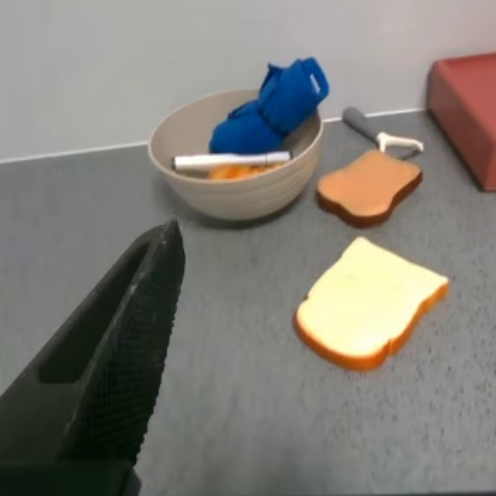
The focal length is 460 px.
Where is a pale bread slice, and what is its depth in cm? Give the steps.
Pixel: (370, 304)
Edges: (328, 269), (408, 338)
Apparent size = √((408 - 328)² + (338 - 269)²) = 106 px
Actual size ≈ 10.4 cm
Depth = focal length × actual size / apparent size = 460 × 10.4 / 106 = 45.1 cm
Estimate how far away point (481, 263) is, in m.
0.476
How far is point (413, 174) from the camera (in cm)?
54.6
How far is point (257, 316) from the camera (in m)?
0.449
